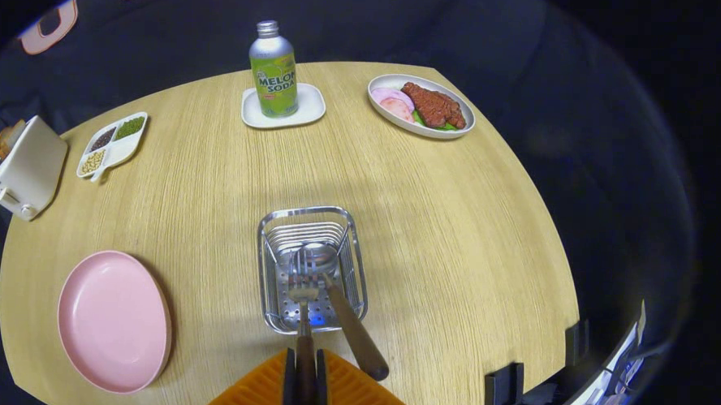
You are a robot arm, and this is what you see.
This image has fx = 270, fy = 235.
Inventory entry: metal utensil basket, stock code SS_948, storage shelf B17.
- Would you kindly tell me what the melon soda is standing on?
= The melon soda is standing on a small white square dish.
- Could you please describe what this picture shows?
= A light wooden table is seen from above, with a metal basket holding utensils in the middle, surrounded by a pink plate, a divided dish, a drink bottle on a small white dish, and a plate of food.
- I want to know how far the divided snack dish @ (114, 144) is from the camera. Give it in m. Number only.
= 0.331
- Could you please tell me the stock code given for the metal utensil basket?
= SS_948
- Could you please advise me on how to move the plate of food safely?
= Keep it level and hold the rim.
